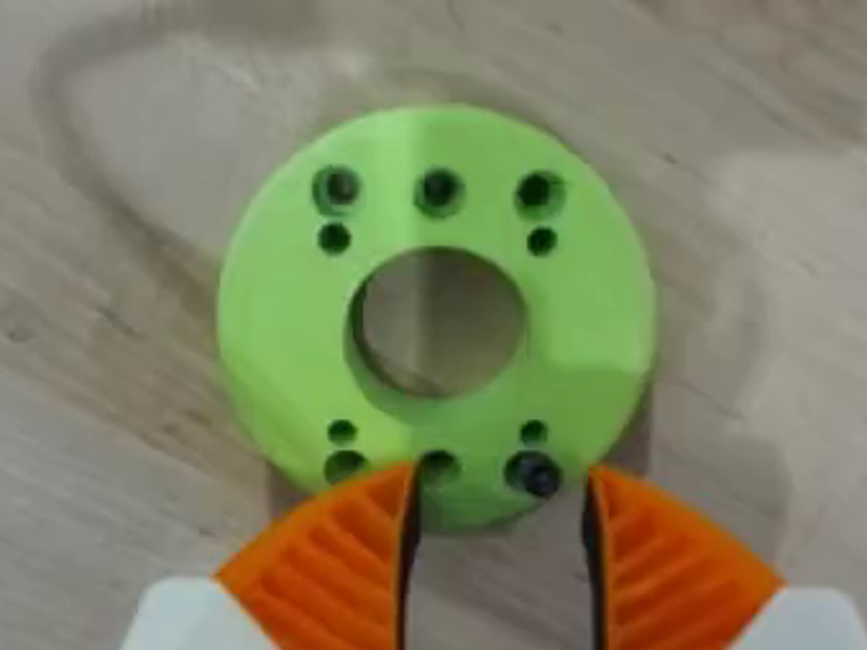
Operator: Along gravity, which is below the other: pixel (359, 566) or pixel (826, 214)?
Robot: Pixel (826, 214).
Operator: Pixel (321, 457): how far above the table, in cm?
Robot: 2.0cm.
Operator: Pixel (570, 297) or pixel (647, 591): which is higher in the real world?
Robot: Pixel (647, 591).
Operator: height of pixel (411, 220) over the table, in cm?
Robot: 1.9cm.
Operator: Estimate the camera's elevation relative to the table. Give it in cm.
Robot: 19.6cm.
